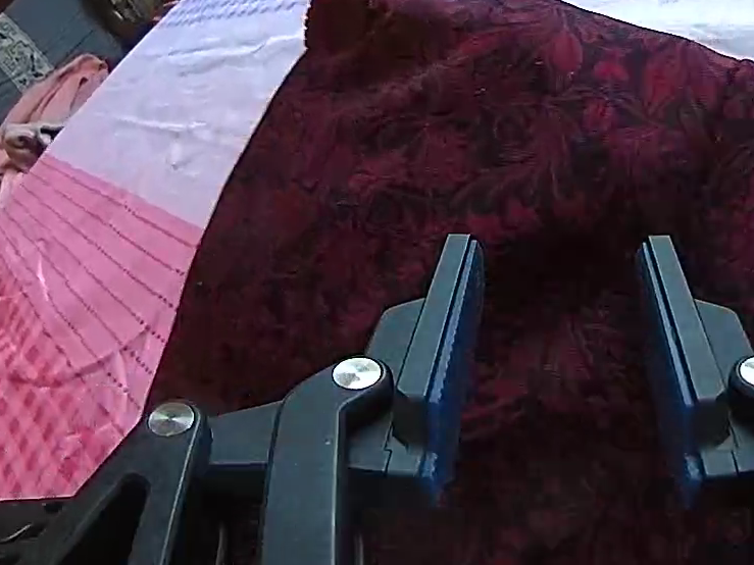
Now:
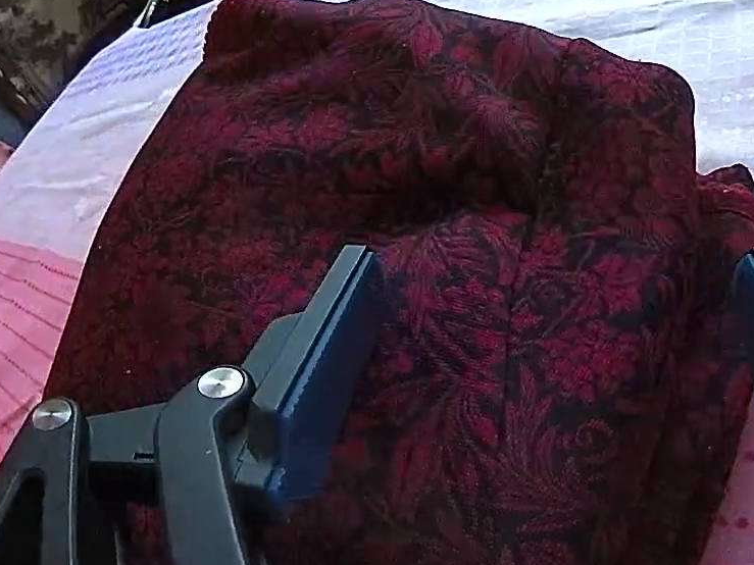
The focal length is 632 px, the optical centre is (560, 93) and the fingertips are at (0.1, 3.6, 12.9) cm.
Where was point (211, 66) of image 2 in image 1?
[314, 64]
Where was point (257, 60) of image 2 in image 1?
[366, 61]
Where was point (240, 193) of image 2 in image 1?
[352, 242]
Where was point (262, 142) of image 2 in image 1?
[375, 179]
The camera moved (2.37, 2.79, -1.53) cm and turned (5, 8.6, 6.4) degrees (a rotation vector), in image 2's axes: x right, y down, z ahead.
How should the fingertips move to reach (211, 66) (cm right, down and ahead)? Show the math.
Match in image 1: (314, 64)
Lens distortion: significant, but it mostly cancels in the depth
With the camera's turn undone = (314, 64) rotated by (-5, -8.6, -6.4) degrees = (198, 154)
Disparity in y = 154 − 66 = 88 px
Pixels from centre = 154 − 93 = 61 px
Depth = (focal length × move down − pixels from centre × move ahead) / disparity = (632 × 2.79 − 61 × (-1.53)) / 88 = (1763.28 − (-93.33)) / 88 = 1856.61 / 88 = 21.1 cm
Right of the camera ≈ -13.1 cm
Down from the camera ≈ -1.0 cm
Offset = (right, down, depth) − fingertips = (-13.1, -1.0, 21.1) − (0.1, 3.6, 12.9) = (-13.2, -4.6, 8.2) cm
Would closing now pinch that exact spot? no
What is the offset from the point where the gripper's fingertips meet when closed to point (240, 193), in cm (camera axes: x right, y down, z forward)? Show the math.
Match in image 1: (352, 242)
Lens distortion: significant, but it mostly cancels in the depth
With the camera's turn undone = (352, 242) rotated by (-5, -8.6, -6.4) degrees = (256, 343)
Disparity in y = 343 − 193 = 150 px
Pixels from centre = 343 − 93 = 250 px
Depth = (focal length × move down − pixels from centre × move ahead) / disparity = (632 × 2.79 − 250 × (-1.53)) / 150 = (1763.28 − (-382.5)) / 150 = 2145.78 / 150 = 14.3 cm
Right of the camera ≈ -8.1 cm
Down from the camera ≈ 2.5 cm
Offset = (right, down, depth) − fingertips = (-8.1, 2.5, 14.3) − (0.1, 3.6, 12.9) = (-8.2, -1.1, 1.4) cm
Would closing now pinch that exact spot? no
